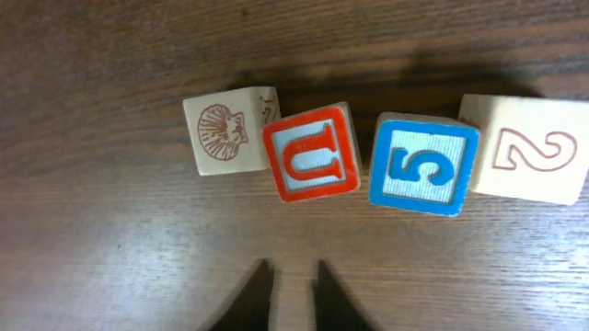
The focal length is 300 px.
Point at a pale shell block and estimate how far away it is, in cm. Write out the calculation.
Location: (227, 115)
Opposite edges: (228, 91), (243, 171)
Apparent span = √((243 - 228)² + (171 - 91)²) = 81 px
Actual span ≈ 3.1 cm
Depth = focal length × actual span / apparent span = 300 × 3.1 / 81 = 11.5 cm
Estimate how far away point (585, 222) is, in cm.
11.5
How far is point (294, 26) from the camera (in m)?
0.124
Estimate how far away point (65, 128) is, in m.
0.166
